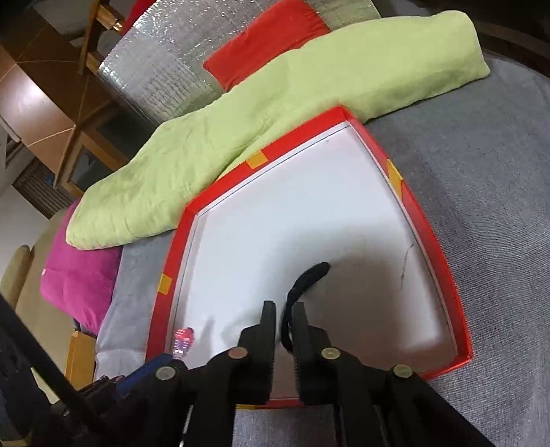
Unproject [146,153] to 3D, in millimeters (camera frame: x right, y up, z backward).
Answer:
(-342, 195, -538)

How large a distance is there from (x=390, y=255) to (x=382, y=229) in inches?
0.87

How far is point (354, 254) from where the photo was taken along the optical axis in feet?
0.508

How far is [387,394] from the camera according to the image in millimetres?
55

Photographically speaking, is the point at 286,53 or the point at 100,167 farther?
the point at 100,167

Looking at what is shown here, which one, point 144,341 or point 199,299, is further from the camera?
point 144,341

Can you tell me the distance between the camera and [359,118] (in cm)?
24.2

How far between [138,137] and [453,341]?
1.125 metres

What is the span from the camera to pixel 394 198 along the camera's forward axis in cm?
16.2

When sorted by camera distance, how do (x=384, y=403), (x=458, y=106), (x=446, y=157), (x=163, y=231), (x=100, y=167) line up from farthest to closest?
1. (x=100, y=167)
2. (x=163, y=231)
3. (x=458, y=106)
4. (x=446, y=157)
5. (x=384, y=403)

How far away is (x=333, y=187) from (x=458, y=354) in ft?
0.550

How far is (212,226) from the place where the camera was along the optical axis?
30.3cm

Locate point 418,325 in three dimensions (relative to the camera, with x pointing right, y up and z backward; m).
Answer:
(0.080, -0.055, -0.103)

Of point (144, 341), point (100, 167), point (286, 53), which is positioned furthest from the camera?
point (100, 167)

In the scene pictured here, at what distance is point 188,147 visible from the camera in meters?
0.336

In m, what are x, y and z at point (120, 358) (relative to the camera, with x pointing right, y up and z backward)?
(-0.264, -0.217, -0.277)

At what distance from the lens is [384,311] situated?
120mm

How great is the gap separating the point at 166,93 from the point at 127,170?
50.1cm

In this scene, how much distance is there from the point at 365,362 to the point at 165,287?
23.6 centimetres

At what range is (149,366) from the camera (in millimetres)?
127

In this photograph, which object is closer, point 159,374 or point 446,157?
point 159,374

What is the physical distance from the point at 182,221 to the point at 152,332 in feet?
0.551

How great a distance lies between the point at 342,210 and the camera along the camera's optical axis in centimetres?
18.5
